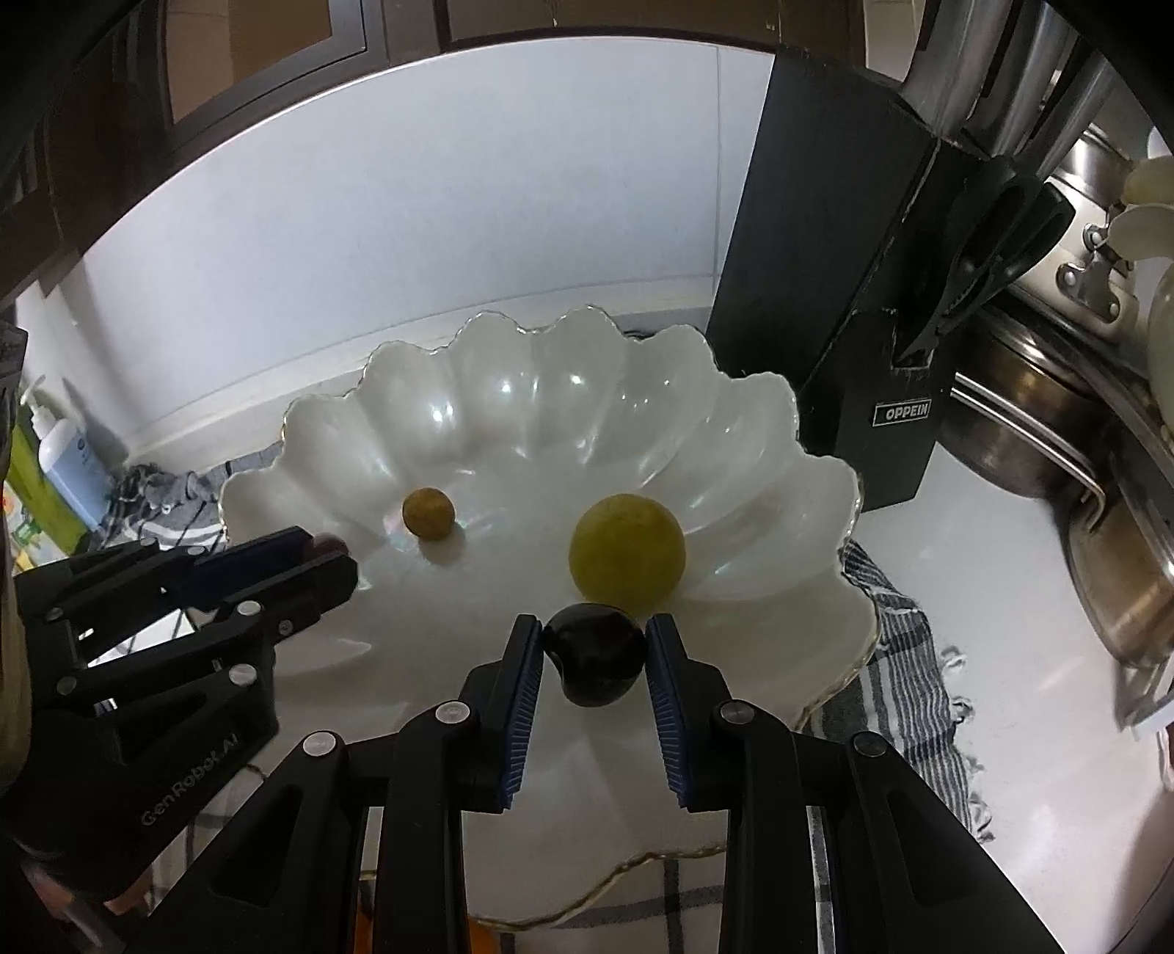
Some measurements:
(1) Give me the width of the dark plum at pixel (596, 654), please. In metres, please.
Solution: Best guess: 0.025 m.
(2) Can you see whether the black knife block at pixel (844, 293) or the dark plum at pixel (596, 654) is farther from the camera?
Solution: The black knife block is the more distant one.
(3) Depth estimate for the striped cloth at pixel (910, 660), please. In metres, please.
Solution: Around 0.166 m.
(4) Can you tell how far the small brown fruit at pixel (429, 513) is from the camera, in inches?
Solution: 8.5 in or so.
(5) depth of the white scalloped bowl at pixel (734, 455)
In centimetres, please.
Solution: The depth is 20.7 cm.
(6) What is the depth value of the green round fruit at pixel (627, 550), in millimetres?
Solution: Around 170 mm.
